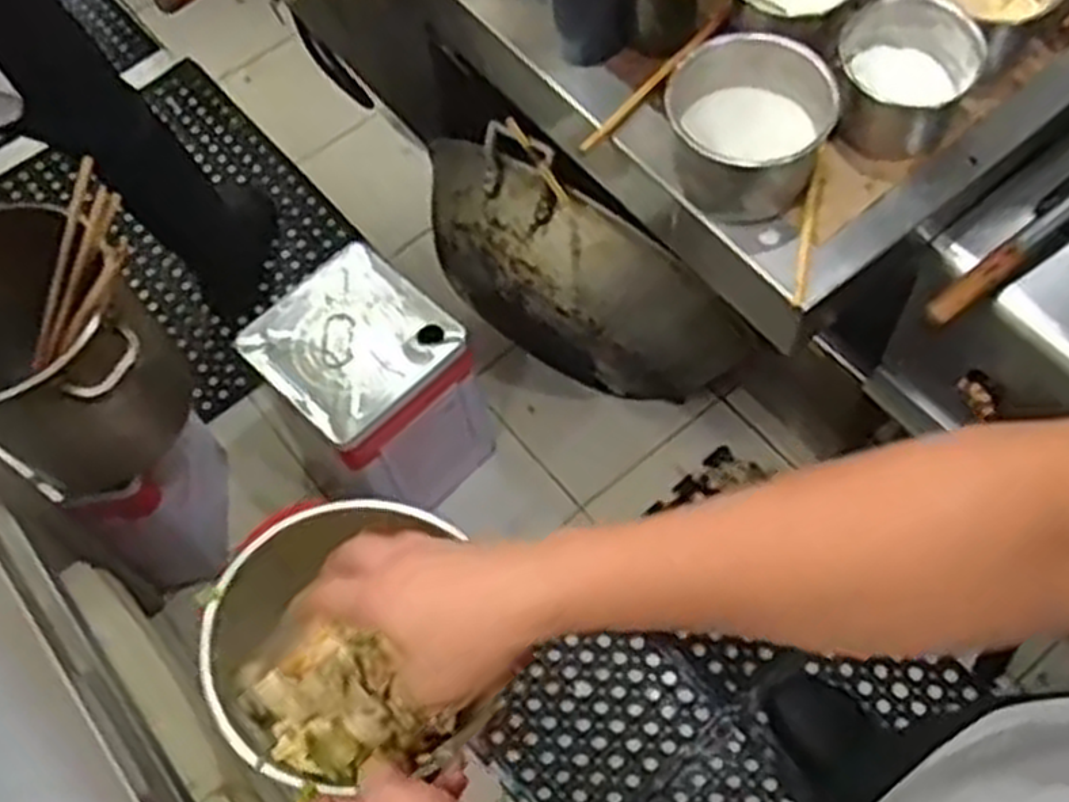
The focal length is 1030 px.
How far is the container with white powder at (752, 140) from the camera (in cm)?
87.8
